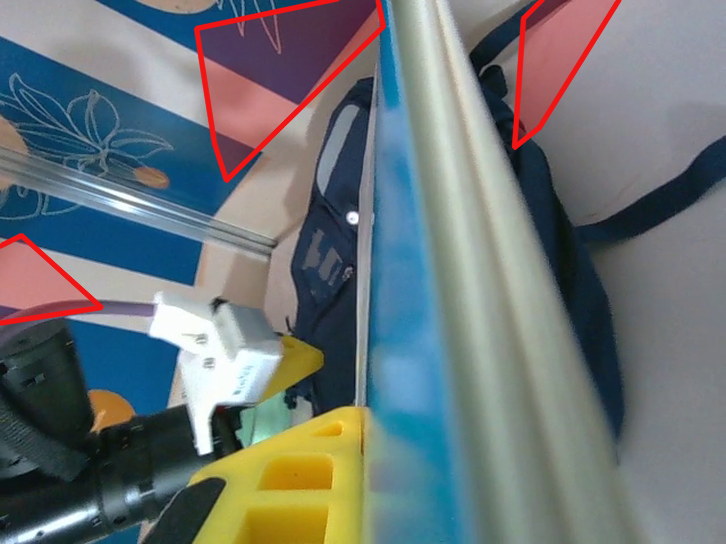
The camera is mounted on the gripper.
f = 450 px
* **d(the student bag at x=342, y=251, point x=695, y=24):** 367 mm.
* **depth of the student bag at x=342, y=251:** 525 mm.
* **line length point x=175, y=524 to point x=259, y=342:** 172 mm.
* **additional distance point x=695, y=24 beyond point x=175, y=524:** 259 mm.
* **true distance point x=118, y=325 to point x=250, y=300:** 250 mm.
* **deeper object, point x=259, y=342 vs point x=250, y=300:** Point x=250, y=300.
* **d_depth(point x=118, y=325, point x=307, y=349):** 424 mm.
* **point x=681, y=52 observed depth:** 316 mm.
